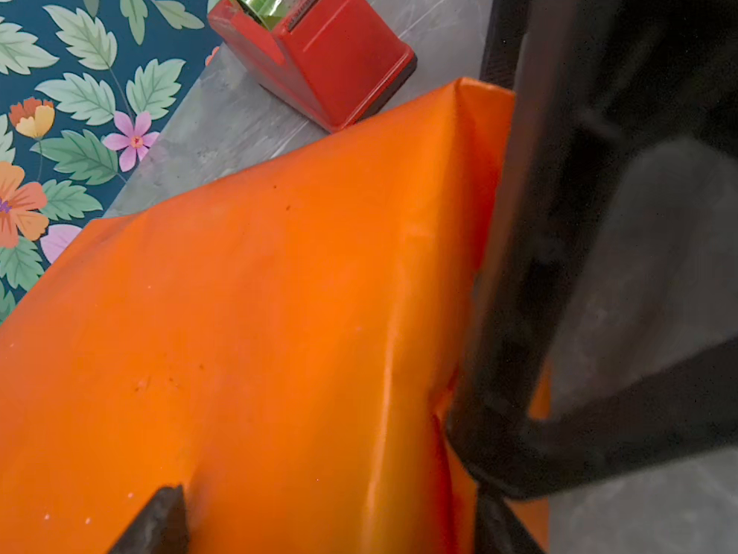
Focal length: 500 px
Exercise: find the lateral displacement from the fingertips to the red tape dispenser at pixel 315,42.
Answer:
Left 0.004 m
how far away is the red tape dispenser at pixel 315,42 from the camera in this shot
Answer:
0.251 m
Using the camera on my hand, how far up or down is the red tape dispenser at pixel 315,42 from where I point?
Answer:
Up 0.054 m
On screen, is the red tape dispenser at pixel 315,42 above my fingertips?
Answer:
Yes
